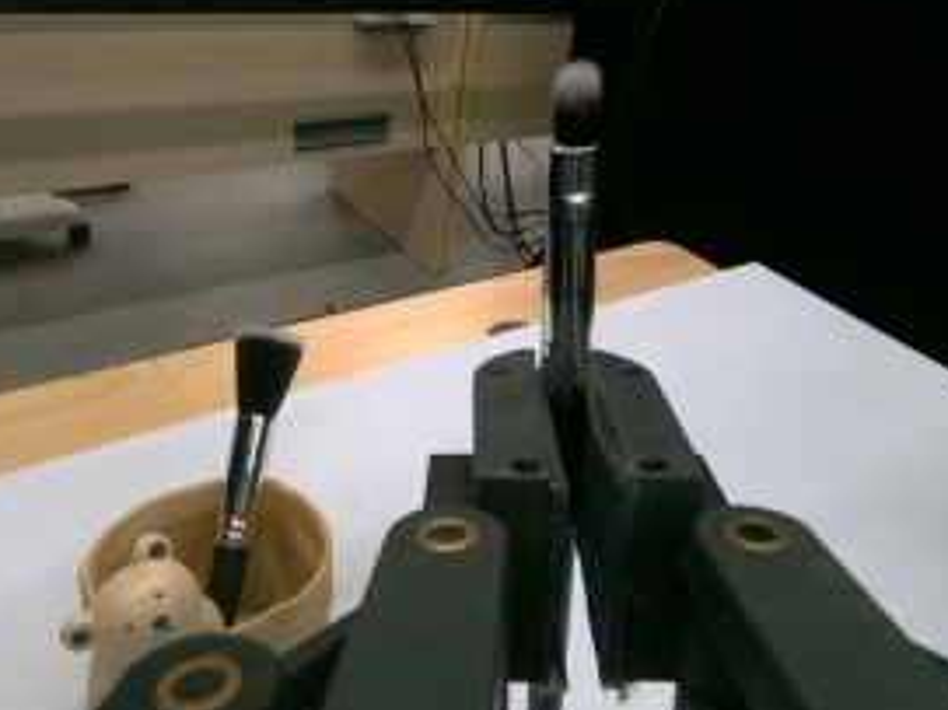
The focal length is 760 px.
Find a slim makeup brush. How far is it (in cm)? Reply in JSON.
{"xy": [271, 348], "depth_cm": 26.3}
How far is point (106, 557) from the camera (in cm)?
24.2
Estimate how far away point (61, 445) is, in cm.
40.9
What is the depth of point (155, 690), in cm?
5.5
